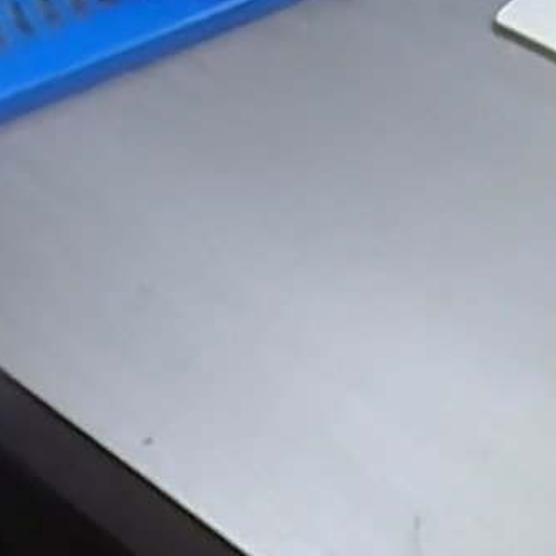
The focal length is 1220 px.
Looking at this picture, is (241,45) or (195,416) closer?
(195,416)

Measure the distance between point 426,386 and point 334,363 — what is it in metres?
0.042

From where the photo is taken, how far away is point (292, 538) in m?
0.495

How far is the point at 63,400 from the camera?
0.539 metres

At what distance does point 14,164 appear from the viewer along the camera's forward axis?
1.996 ft

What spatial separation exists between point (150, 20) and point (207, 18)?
30 millimetres

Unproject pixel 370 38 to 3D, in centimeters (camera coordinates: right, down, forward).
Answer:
(4.8, -12.5, 63.4)

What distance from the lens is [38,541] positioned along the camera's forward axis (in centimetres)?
82.5

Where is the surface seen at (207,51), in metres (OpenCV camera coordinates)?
(-0.037, -0.118, 0.635)

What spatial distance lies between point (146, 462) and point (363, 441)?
0.092 m

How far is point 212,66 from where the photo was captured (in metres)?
0.625

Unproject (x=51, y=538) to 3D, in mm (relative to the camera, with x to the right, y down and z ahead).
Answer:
(-151, 173, 828)

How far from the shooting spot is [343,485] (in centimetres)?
50.9

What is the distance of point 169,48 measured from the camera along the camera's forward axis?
2.116ft

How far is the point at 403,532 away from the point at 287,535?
0.046 meters

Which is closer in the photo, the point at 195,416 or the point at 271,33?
the point at 195,416

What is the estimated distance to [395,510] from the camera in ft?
1.632

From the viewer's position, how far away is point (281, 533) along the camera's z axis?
496mm

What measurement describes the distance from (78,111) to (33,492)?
0.285 m

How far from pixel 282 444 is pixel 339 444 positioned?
0.024m
